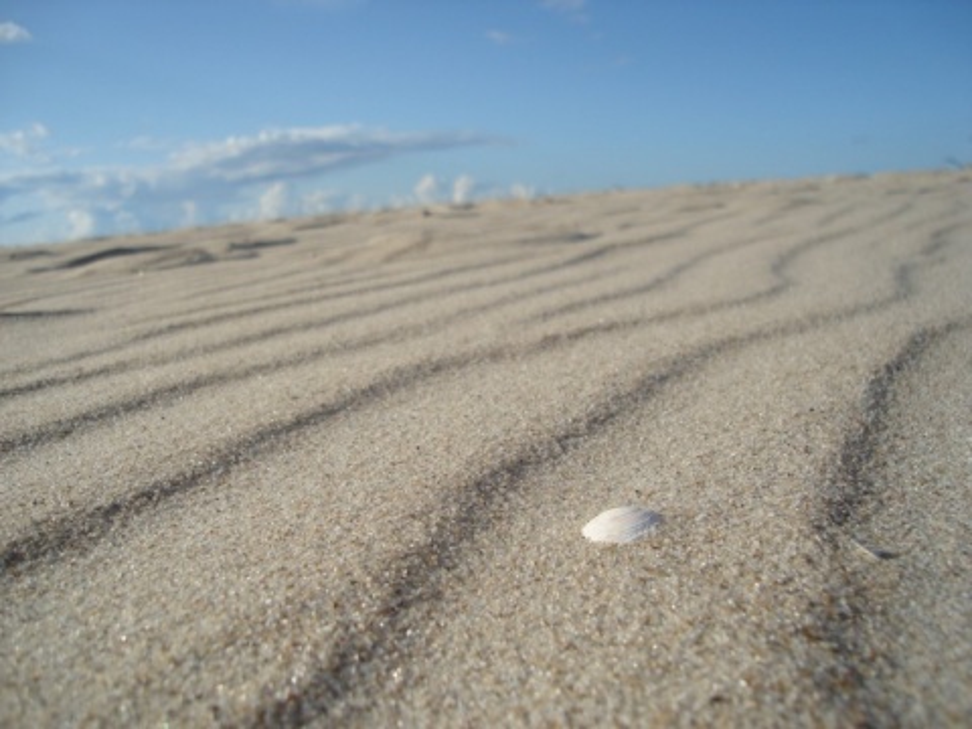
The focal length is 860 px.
the white seashell @ (622, 525) range from camera	19.9 cm
sensor-to-spot at (185, 574) distance	18.9 cm
the spot at (499, 568) distance from lens	18.7 cm
